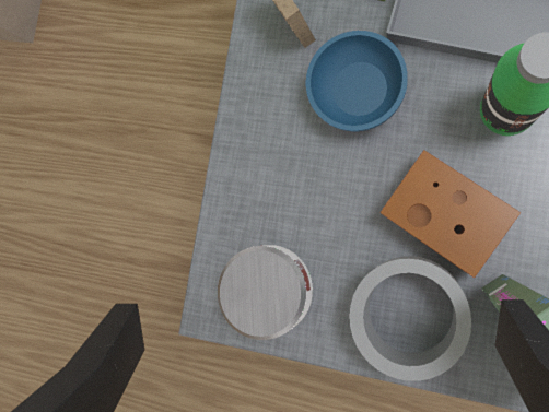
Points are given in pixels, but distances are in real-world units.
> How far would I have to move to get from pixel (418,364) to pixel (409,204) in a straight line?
0.13 m
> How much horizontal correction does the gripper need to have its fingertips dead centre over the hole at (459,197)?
0.08 m
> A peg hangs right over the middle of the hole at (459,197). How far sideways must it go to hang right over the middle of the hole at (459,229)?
0.03 m
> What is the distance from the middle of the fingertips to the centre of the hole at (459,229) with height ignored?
0.06 m
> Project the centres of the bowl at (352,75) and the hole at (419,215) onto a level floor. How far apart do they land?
0.13 m
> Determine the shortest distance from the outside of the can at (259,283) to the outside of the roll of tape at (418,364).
0.04 m
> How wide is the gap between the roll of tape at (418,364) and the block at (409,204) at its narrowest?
0.01 m
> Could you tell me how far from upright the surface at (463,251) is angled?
90°
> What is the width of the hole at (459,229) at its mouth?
0.01 m
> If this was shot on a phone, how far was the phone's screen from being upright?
73°
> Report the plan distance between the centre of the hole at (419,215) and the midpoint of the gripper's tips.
0.05 m
